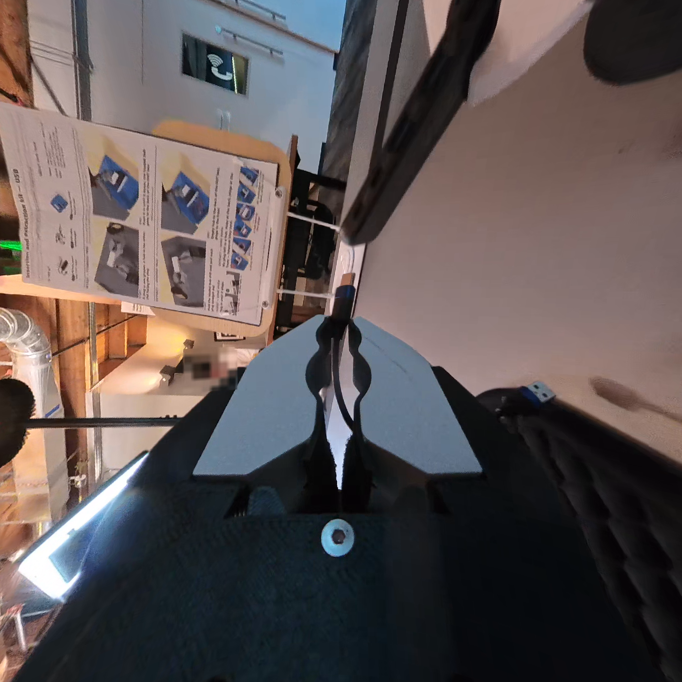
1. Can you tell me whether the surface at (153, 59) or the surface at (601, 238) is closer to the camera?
The surface at (601, 238)
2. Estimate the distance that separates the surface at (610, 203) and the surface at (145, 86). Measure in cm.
530.3 cm
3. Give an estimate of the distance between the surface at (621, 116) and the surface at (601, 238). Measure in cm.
6.9 cm
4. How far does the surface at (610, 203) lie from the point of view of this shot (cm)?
16.3 cm
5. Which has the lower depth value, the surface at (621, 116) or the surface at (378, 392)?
The surface at (378, 392)
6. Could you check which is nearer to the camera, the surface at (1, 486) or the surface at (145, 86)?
The surface at (1, 486)
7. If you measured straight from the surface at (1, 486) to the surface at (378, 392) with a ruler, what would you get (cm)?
472.1 cm
